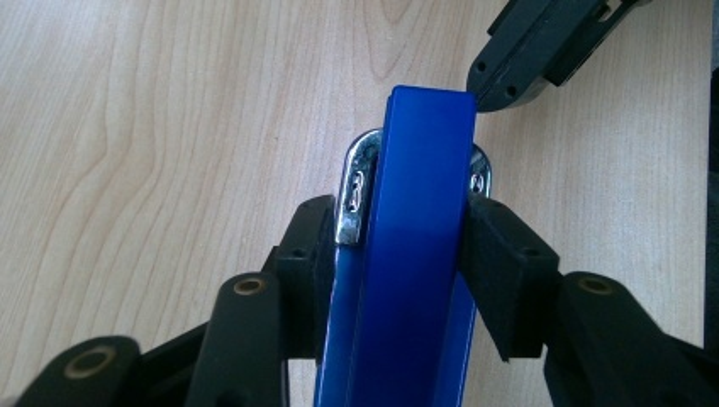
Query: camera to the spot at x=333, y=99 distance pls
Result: around 0.161 m
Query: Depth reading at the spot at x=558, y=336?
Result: around 0.066 m
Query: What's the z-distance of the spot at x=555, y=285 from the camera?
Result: around 0.068 m
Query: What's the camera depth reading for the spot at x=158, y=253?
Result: around 0.154 m
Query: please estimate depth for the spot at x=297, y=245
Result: around 0.077 m
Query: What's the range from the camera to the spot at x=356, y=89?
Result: around 0.161 m
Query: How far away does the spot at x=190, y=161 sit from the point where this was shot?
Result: around 0.160 m
